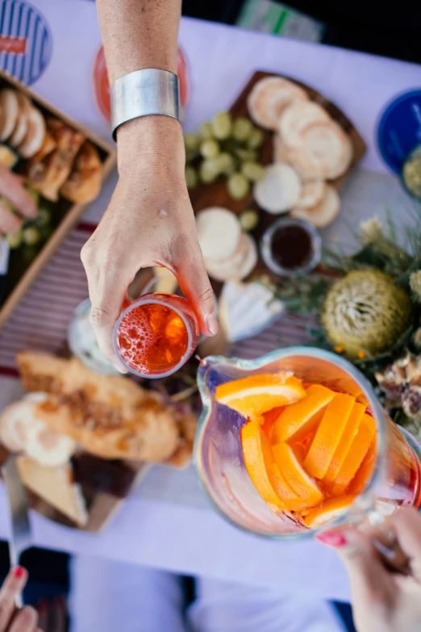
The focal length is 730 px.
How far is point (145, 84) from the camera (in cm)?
71.1
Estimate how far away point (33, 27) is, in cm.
91.6
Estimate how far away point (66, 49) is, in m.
0.919
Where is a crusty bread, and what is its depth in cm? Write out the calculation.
Location: (102, 410)
Endpoints: (18, 363), (176, 447)
Span in the image = √((176 - 18)² + (447 - 363)²) = 179 px
Actual span ≈ 22.1 cm
Depth = focal length · actual span / span in the image = 730 · 22.1 / 179 = 90.1 cm
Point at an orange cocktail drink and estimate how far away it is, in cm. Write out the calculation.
Location: (156, 335)
Endpoints: (127, 367), (185, 300)
Span in the image = √((185 - 127)² + (367 - 300)²) = 89 px
Actual span ≈ 8.3 cm
Depth = focal length · actual span / span in the image = 730 · 8.3 / 89 = 68.1 cm
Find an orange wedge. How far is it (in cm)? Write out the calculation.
Location: (259, 462)
Endpoints: (248, 422), (277, 508)
Span in the image = √((277 - 248)² + (508 - 422)²) = 91 px
Actual span ≈ 8.0 cm
Depth = focal length · actual span / span in the image = 730 · 8.0 / 91 = 64.2 cm
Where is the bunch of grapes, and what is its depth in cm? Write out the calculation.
Location: (224, 154)
Endpoints: (185, 157), (257, 151)
Span in the image = √((257 - 185)² + (157 - 151)²) = 72 px
Actual span ≈ 8.8 cm
Depth = focal length · actual span / span in the image = 730 · 8.8 / 72 = 89.2 cm
